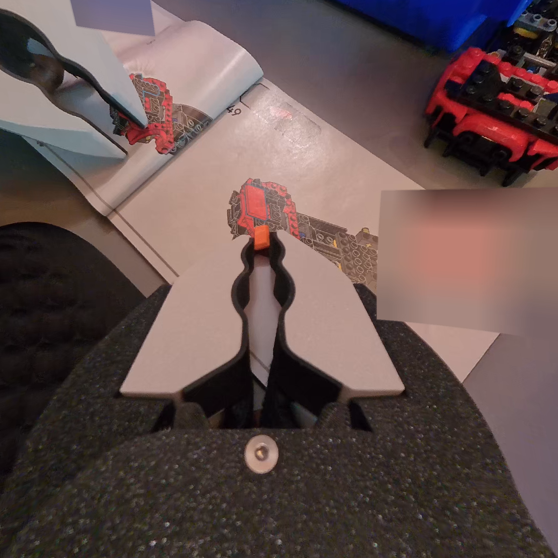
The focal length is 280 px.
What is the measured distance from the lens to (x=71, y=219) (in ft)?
0.51

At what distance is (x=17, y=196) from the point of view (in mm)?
159

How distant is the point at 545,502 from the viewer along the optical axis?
0.399 ft

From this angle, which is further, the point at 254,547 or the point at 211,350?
the point at 211,350

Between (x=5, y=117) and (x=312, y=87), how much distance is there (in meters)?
0.16

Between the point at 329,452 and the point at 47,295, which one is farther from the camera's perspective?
the point at 47,295

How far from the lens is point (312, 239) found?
146 mm

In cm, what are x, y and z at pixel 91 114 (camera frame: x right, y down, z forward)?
(-11.1, -9.8, 15.4)

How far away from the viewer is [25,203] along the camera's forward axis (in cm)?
15.8

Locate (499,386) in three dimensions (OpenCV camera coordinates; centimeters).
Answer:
(9.5, 4.5, 13.1)

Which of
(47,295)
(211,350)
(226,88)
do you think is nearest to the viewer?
(211,350)

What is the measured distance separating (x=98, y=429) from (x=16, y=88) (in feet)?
0.50

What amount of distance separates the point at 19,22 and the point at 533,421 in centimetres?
27.9

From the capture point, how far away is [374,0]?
6.30 inches

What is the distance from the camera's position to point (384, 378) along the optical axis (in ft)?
0.23

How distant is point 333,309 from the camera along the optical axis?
8.6 cm

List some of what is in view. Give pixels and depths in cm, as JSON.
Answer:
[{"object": "half-built red-and-black lego car", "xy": [520, 118], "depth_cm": 12.7}, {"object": "grey desk", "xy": [385, 67], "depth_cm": 16.8}, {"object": "open instruction booklet", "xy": [185, 213], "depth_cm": 15.2}]

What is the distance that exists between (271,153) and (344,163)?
0.04 meters
